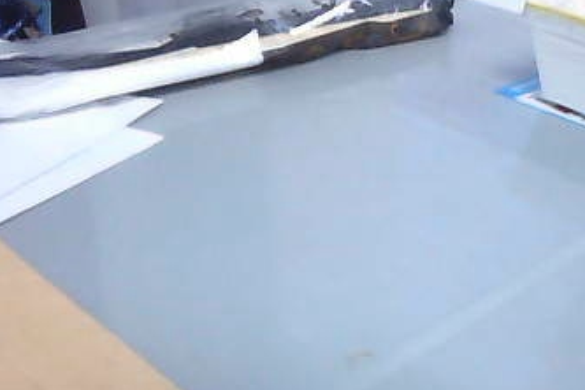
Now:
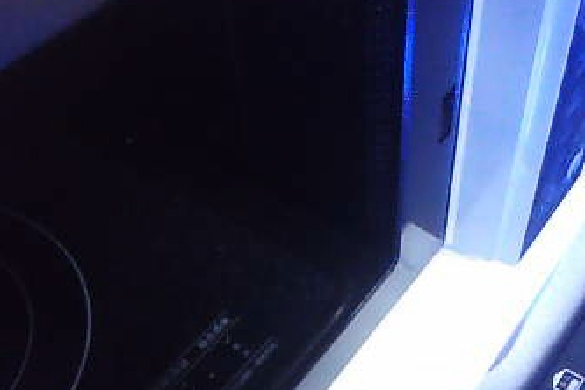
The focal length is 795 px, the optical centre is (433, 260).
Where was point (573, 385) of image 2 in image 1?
out of view
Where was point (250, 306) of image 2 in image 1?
out of view
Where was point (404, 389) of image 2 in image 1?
out of view
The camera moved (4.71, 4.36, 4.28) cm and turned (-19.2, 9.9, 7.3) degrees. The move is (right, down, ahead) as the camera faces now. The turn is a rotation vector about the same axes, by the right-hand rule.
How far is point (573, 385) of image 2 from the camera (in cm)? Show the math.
Same point in image 1: out of view, so can't triangulate
Depth ≈ 64.3 cm
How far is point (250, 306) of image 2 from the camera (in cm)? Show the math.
Same point in image 1: out of view, so can't triangulate
Depth ≈ 32.1 cm
